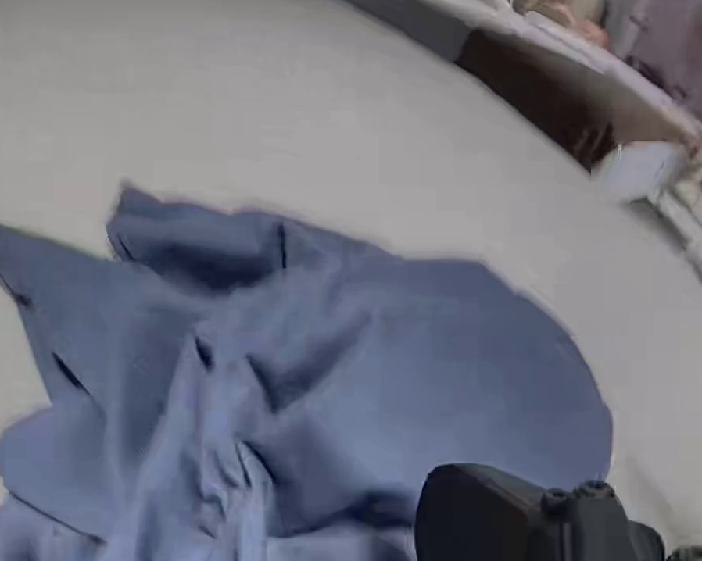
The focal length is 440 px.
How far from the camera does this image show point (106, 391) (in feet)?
0.50

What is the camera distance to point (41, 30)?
420 mm

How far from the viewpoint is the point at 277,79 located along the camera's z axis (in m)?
0.47

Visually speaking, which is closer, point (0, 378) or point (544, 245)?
point (0, 378)

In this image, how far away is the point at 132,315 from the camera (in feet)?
0.59

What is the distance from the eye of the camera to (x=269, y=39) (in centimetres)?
57.6

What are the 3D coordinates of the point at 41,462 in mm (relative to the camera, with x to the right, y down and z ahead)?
(-110, 72, 129)

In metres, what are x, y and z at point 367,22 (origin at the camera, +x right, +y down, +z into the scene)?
(0.069, -0.544, 0.863)

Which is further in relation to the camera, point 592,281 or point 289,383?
point 592,281

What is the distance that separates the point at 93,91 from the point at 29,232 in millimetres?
210

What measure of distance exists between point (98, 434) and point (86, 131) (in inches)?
10.27

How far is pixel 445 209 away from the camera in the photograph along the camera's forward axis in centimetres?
38.4

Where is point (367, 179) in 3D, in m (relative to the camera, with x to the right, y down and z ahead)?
(0.016, -0.084, 0.372)

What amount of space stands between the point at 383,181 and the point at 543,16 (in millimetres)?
4622

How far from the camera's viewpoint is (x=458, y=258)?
338 mm

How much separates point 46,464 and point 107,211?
16.9cm

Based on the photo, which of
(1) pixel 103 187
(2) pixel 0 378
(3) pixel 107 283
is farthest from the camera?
(1) pixel 103 187

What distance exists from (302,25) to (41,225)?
631 mm

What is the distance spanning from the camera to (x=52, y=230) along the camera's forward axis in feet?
0.72

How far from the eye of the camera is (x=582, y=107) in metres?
1.40

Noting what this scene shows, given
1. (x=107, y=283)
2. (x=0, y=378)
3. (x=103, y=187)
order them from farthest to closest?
(x=103, y=187), (x=107, y=283), (x=0, y=378)

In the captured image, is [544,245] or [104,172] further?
[544,245]
